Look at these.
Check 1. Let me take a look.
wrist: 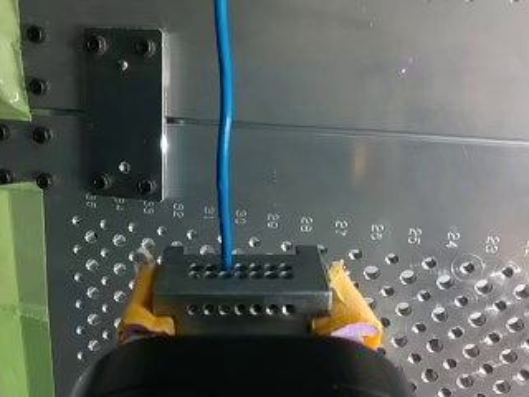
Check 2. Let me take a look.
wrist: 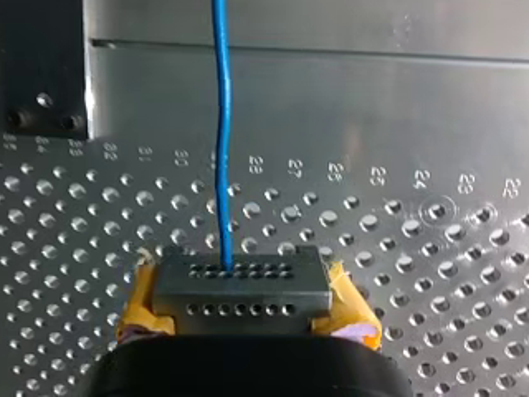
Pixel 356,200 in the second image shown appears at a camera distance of 25cm.
